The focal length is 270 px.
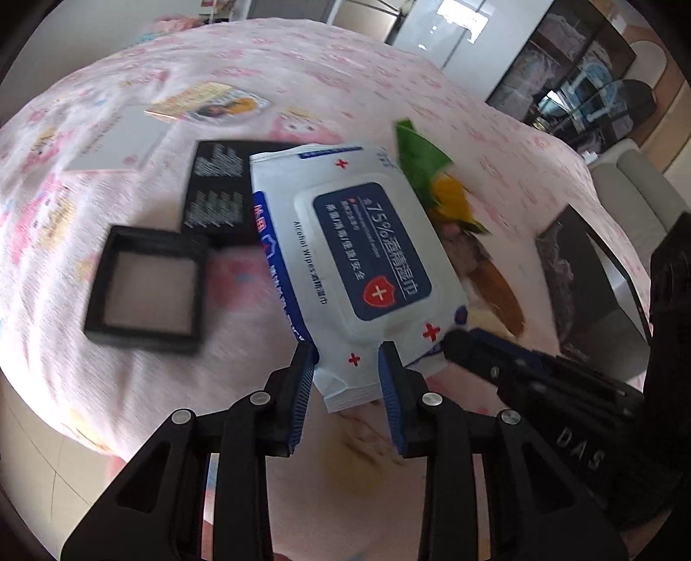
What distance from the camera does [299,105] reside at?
0.284m

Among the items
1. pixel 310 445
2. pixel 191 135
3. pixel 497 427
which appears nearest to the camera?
pixel 497 427

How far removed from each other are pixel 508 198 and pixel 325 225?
442mm

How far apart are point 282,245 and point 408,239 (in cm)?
6.7

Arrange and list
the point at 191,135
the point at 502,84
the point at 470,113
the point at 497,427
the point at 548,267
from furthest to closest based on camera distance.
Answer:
1. the point at 502,84
2. the point at 470,113
3. the point at 548,267
4. the point at 191,135
5. the point at 497,427

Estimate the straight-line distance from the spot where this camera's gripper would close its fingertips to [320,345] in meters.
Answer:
0.016

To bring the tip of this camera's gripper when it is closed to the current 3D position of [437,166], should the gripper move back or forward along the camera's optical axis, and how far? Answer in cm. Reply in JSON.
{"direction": "forward", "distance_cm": 5.0}

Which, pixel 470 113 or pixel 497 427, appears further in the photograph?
pixel 470 113

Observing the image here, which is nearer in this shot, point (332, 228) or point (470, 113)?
point (332, 228)

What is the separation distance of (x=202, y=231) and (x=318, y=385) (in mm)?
107

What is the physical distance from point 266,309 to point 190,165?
0.391 feet

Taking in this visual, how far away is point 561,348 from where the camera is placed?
10.30 inches

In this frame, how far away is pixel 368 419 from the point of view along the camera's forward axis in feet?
0.445

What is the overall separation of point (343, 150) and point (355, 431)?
0.169 meters

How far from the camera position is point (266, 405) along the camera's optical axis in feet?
0.238

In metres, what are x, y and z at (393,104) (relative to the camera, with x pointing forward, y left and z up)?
(0.428, -0.098, 0.345)

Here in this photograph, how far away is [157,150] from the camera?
16.3 cm

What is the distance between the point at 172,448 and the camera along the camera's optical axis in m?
0.049

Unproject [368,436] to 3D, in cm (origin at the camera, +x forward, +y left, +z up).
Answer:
(12.9, -1.4, -8.6)

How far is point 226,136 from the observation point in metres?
0.202

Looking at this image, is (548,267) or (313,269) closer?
(313,269)

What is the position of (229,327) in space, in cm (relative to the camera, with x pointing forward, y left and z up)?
(13.4, 6.2, -2.5)

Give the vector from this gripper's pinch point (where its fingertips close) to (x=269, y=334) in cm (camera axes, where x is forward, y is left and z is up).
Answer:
(1.1, 4.1, 0.5)

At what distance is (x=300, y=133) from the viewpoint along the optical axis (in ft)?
0.835

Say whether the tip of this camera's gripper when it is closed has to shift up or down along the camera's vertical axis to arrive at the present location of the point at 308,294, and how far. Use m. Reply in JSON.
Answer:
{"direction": "up", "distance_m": 0.029}

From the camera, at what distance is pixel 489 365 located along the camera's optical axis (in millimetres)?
104

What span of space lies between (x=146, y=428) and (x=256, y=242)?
0.424 feet
